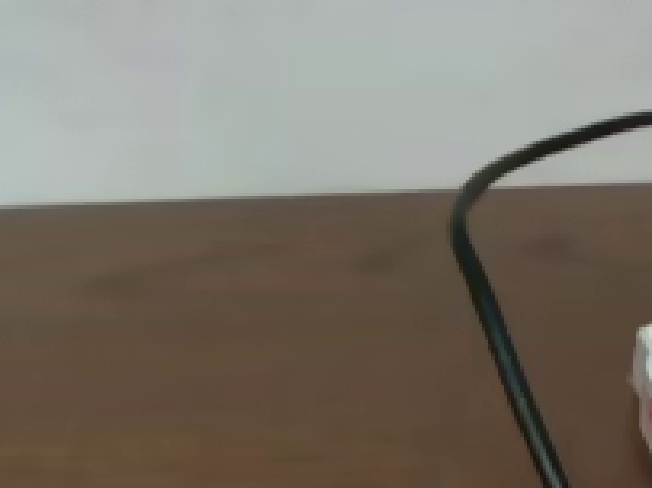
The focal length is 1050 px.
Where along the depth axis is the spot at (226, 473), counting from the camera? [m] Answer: 0.393 m.
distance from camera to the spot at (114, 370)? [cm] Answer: 46.4 cm.
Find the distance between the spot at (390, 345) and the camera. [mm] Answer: 468 mm.
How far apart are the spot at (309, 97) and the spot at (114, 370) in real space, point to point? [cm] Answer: 21.5 cm.
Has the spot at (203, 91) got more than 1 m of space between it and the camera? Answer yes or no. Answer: No.
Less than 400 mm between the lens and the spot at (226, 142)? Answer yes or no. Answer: No.
